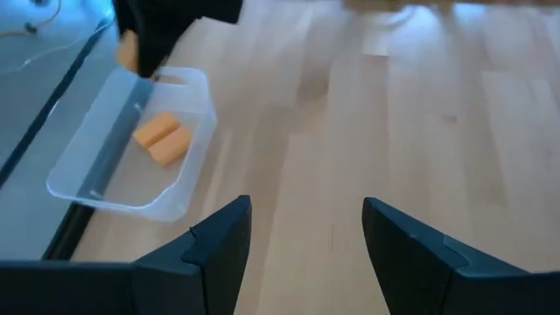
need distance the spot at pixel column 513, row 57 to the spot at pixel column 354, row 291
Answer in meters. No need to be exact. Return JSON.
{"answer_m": 0.46}
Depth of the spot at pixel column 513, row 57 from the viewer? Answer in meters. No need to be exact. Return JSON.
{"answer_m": 0.46}
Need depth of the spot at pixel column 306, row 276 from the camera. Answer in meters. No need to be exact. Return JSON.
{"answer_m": 0.32}
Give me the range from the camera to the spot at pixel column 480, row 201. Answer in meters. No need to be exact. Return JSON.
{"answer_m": 0.35}
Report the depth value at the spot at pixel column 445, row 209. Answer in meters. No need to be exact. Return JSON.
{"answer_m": 0.35}
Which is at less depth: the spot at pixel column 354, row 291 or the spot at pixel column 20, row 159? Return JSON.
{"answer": "spot at pixel column 354, row 291"}
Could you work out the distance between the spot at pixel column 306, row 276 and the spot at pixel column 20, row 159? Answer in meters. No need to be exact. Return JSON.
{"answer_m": 0.49}
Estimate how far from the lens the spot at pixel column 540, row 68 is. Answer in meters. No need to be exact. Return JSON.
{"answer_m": 0.45}
